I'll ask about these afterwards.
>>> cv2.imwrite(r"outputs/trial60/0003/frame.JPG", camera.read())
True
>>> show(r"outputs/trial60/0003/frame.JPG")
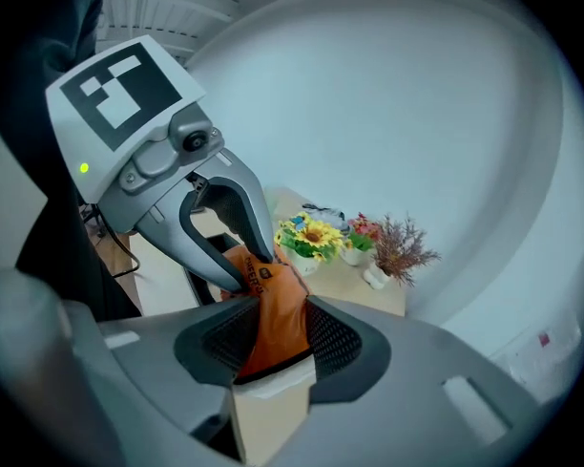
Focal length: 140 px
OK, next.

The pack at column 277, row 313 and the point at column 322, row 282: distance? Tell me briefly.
Just about 37.5 centimetres.
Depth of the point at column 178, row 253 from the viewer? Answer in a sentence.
The camera is 8.3 centimetres from the point at column 178, row 253.
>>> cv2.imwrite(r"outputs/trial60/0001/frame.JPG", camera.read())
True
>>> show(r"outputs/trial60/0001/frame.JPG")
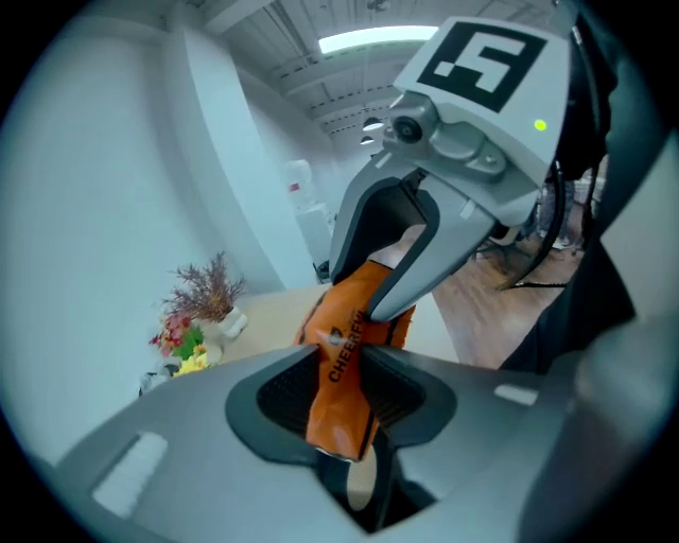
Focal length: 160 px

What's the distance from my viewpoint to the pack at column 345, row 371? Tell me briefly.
Estimated at 10.0 centimetres.
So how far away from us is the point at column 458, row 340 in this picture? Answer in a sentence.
It's 90.7 centimetres away.
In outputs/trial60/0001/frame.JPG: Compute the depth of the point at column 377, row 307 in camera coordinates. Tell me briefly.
Maybe 9.4 centimetres.
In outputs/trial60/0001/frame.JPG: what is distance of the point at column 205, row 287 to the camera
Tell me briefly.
Looks like 38.3 centimetres.
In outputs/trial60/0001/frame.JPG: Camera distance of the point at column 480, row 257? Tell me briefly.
145.5 centimetres.
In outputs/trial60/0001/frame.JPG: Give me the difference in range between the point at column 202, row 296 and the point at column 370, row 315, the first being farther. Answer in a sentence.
The point at column 202, row 296 is farther by 27.1 centimetres.
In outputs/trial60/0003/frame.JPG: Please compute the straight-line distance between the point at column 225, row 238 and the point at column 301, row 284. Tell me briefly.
Roughly 28.0 centimetres.
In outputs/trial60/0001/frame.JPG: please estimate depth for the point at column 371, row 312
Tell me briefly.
9.8 centimetres or so.
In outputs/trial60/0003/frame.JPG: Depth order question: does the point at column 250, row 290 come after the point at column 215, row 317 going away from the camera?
Yes
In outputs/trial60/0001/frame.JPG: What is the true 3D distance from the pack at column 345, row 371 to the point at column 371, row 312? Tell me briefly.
Around 4.7 centimetres.
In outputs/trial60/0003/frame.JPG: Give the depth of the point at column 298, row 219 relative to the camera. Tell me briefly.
About 37.6 centimetres from the camera.
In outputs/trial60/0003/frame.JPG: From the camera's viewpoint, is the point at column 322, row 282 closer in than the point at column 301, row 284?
No
